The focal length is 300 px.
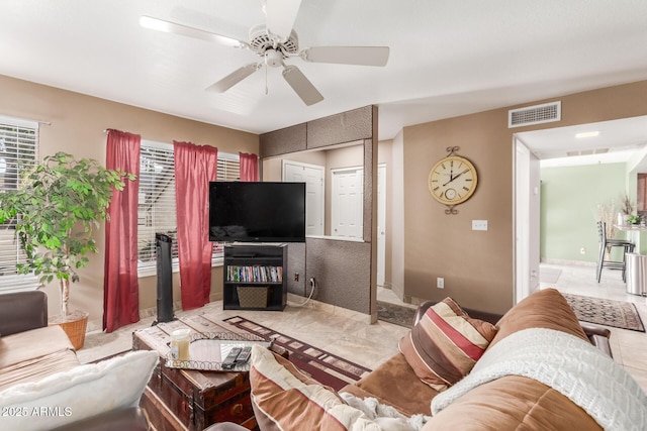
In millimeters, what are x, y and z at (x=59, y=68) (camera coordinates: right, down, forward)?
(-2289, -1278, 2621)

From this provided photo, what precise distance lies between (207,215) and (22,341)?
2.33 meters

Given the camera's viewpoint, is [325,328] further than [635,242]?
No

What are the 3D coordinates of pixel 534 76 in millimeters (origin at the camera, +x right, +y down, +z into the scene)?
(1874, -1240, 2691)

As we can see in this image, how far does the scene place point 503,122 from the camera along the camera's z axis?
3482mm

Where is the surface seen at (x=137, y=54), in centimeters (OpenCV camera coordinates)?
(-145, -126, 236)

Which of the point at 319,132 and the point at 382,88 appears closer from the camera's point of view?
the point at 382,88

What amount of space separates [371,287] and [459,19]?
2.66 metres

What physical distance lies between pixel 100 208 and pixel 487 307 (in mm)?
4329

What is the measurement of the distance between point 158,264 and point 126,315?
75 cm

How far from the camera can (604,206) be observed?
6.66 meters

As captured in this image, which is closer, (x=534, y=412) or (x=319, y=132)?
(x=534, y=412)

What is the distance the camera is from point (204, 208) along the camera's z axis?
4098 millimetres

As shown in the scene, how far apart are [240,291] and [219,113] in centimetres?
229

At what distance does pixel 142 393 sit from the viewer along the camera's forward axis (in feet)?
3.38

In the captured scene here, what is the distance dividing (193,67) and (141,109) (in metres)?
1.52

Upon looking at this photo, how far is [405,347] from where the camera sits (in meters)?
1.78

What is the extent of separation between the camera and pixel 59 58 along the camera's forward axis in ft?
8.03

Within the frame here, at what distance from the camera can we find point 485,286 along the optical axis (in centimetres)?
363

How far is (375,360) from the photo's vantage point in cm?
270

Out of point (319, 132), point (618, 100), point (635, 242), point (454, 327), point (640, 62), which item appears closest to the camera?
point (454, 327)

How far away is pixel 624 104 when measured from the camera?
111 inches

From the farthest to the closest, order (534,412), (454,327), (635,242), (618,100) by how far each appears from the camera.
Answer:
(635,242) → (618,100) → (454,327) → (534,412)
